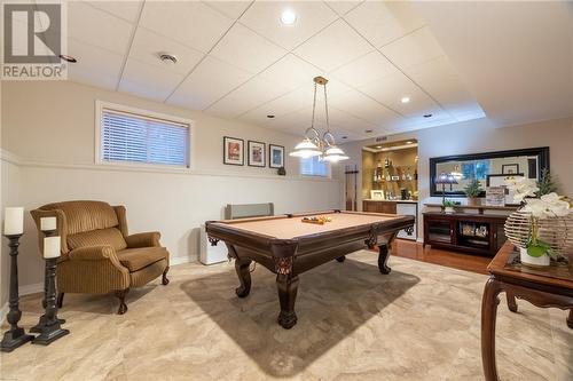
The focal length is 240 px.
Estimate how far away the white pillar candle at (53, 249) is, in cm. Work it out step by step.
Edges: (51, 236), (51, 258)
Actual size ≈ 18.2 cm
Size in the image = 258 − 236 = 22 px
Distance = focal length × actual size ÷ size in the image = 240 × 18.2 ÷ 22 = 198.5 cm
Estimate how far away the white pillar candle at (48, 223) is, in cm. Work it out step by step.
Edges: (40, 223), (56, 223)
Actual size ≈ 13.8 cm
Size in the image = 56 − 40 = 16 px
Distance = focal length × actual size ÷ size in the image = 240 × 13.8 ÷ 16 = 207.0 cm
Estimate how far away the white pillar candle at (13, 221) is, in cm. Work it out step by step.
Edges: (13, 207), (13, 235)
Actual size ≈ 21.8 cm
Size in the image = 235 − 207 = 28 px
Distance = focal length × actual size ÷ size in the image = 240 × 21.8 ÷ 28 = 186.9 cm
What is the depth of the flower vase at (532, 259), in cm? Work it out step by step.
Edges: (519, 255), (550, 263)
Actual size ≈ 16.5 cm
Size in the image = √((550 − 519)² + (263 − 255)²) = 32 px
Distance = focal length × actual size ÷ size in the image = 240 × 16.5 ÷ 32 = 123.8 cm
